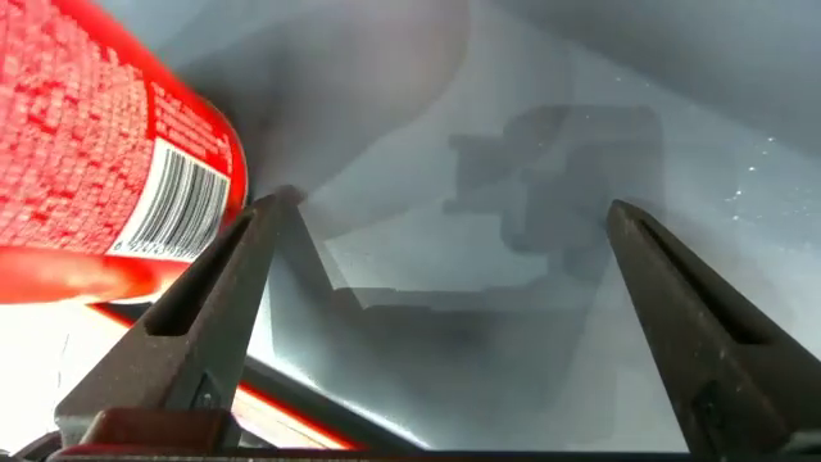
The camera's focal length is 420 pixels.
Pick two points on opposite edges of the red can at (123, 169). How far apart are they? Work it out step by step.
Real size ≈ 4.8 cm
Edges: (123, 30), (123, 256)
Apparent size = 256 - 30 = 226 px
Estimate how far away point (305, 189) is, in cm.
12.9
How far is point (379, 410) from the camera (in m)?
0.130
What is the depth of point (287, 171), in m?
0.129
